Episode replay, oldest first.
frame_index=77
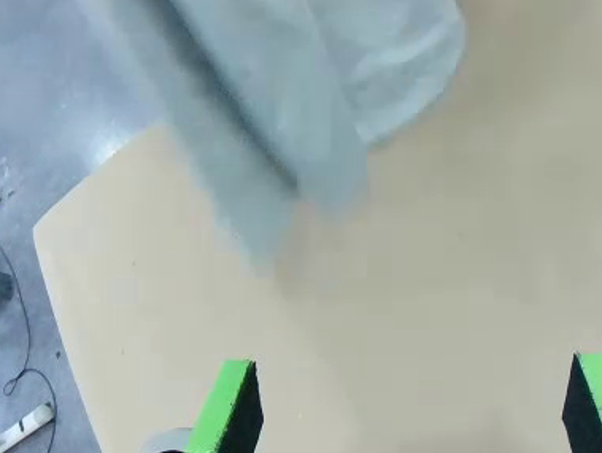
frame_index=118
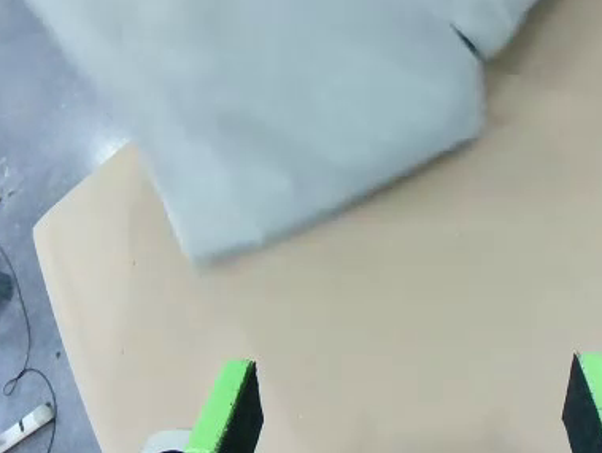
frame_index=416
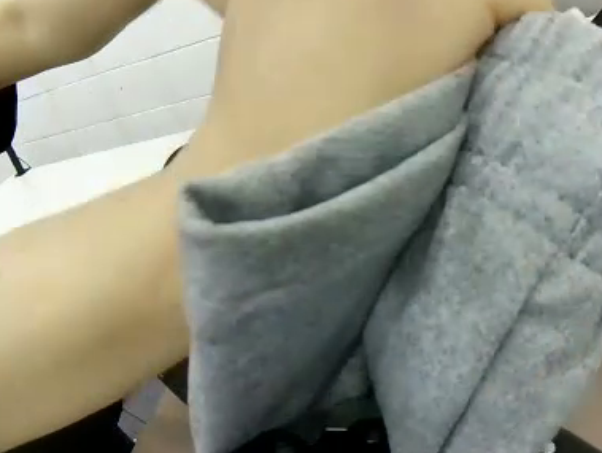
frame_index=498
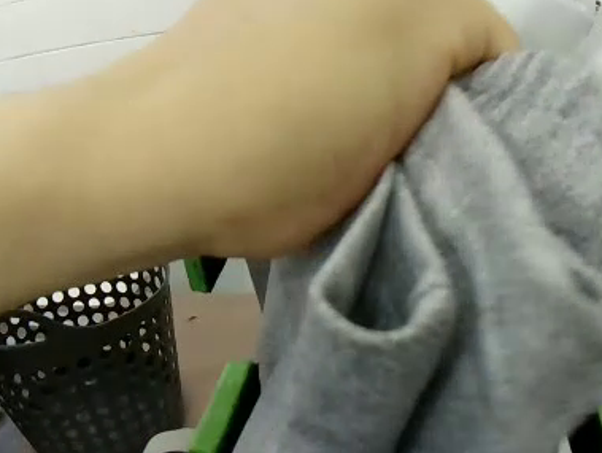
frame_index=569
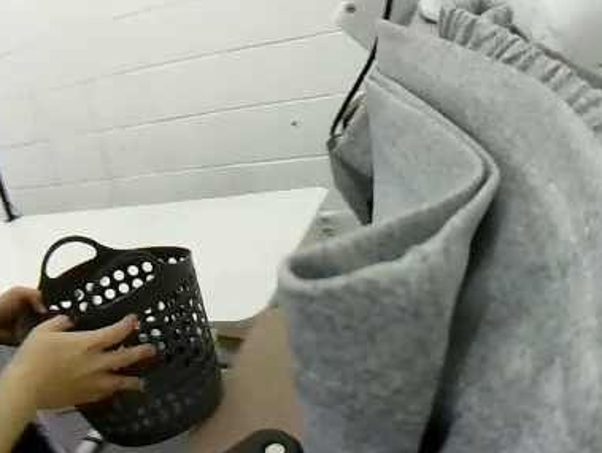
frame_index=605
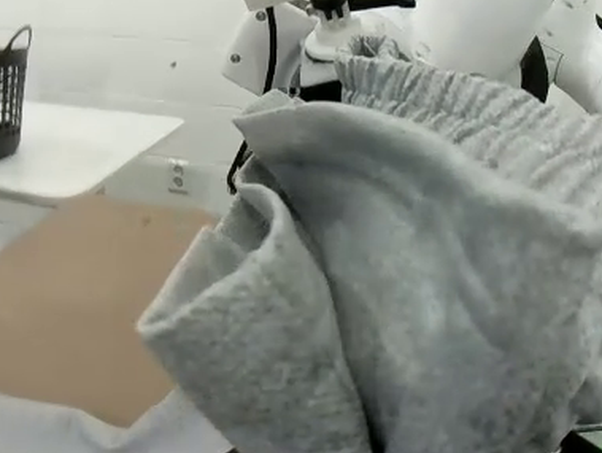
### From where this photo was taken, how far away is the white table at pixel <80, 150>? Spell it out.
One hundred eight centimetres

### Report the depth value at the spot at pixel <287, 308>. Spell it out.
Nine centimetres

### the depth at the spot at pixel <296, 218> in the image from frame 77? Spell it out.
Fifty-three centimetres

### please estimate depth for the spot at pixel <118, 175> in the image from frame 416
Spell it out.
One hundred forty-five centimetres

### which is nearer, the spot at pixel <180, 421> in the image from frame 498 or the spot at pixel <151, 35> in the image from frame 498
The spot at pixel <180, 421> in the image from frame 498

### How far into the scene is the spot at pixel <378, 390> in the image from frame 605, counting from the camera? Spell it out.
Nine centimetres

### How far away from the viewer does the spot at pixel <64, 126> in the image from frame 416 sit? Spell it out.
Two hundred twenty-nine centimetres

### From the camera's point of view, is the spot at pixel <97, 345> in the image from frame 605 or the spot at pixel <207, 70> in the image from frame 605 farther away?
The spot at pixel <207, 70> in the image from frame 605

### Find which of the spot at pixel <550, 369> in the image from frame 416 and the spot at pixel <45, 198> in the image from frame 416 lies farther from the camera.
The spot at pixel <45, 198> in the image from frame 416

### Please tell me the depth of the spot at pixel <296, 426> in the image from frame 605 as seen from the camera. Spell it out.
Nine centimetres

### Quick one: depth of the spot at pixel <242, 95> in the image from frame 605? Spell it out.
One hundred eighty-one centimetres

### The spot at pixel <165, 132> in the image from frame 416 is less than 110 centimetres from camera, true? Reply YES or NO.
NO

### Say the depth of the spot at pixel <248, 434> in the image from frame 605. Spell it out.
Nine centimetres

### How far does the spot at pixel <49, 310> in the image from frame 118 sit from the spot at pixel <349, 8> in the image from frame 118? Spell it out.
One hundred seventy-seven centimetres

